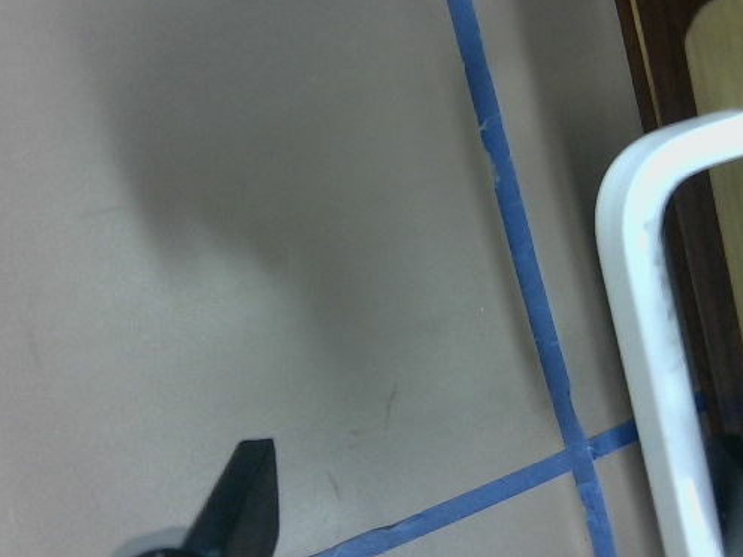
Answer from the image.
sideways offset the white handle at (652, 333) vs gripper
Answer: The left/right gap between the gripper fingers and the white handle at (652, 333) measures 4.8cm right.
